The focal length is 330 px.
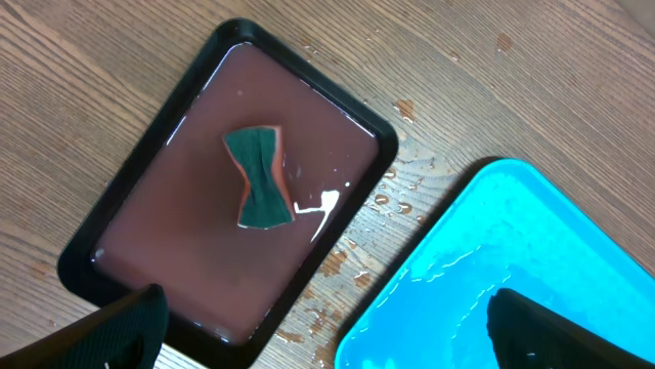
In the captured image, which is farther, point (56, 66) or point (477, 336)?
point (477, 336)

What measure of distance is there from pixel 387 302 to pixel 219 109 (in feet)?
0.850

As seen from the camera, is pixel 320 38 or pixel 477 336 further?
pixel 477 336

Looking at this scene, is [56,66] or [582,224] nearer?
[56,66]

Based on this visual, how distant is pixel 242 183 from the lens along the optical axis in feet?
1.050

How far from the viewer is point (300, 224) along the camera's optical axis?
331 mm

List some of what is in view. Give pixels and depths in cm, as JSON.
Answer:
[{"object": "dark-red tray", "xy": [101, 256], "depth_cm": 30.7}]

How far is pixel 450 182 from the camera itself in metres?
0.353

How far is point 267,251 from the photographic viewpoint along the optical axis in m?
0.328

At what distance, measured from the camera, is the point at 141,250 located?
312 millimetres

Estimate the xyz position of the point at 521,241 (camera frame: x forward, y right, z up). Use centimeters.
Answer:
(36.8, 21.5, -6.2)

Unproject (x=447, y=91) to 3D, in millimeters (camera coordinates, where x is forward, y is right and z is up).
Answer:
(345, 124, 97)

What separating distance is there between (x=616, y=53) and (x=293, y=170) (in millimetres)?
383

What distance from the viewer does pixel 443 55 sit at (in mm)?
341

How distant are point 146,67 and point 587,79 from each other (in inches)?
18.11

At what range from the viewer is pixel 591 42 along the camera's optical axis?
363 mm

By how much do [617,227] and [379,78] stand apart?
33.3 centimetres

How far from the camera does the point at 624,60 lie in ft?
1.215
